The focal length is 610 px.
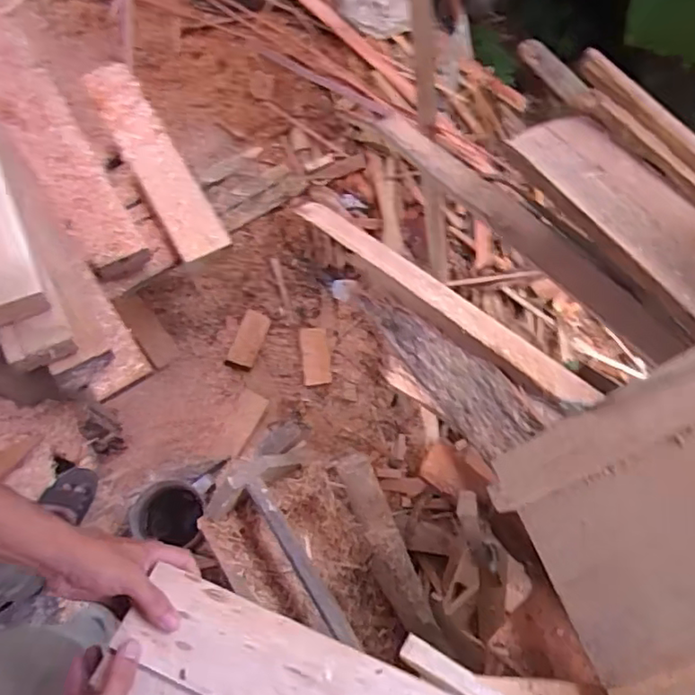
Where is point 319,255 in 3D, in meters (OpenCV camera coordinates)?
(-0.101, -0.330, 2.177)

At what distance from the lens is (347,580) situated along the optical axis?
3.551 ft

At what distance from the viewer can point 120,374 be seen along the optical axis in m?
1.216

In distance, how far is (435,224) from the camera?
224.8 cm

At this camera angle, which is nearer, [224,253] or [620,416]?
[620,416]

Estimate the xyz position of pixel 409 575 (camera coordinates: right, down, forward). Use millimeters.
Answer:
(139, 505, 1347)

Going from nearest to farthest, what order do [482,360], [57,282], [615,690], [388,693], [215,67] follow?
[388,693], [615,690], [482,360], [57,282], [215,67]

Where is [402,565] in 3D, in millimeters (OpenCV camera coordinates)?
(123, 484, 1349)

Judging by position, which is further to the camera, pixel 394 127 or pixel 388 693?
pixel 394 127

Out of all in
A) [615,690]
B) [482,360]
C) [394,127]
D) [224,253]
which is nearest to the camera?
[615,690]

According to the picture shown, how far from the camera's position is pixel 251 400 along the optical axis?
198.7 centimetres

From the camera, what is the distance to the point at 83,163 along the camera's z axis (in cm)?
150.2

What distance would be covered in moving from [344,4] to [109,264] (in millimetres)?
1644

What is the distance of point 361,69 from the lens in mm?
2401

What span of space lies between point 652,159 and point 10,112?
58.08 inches

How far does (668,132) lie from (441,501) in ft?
5.187

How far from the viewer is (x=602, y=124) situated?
35.92 inches

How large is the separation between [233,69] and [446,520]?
191.2cm

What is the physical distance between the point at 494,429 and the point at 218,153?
179.6 centimetres

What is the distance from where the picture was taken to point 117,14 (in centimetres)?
248.7

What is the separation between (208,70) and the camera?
8.068ft

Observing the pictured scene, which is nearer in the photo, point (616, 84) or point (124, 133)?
point (616, 84)

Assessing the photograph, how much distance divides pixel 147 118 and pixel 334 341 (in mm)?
934
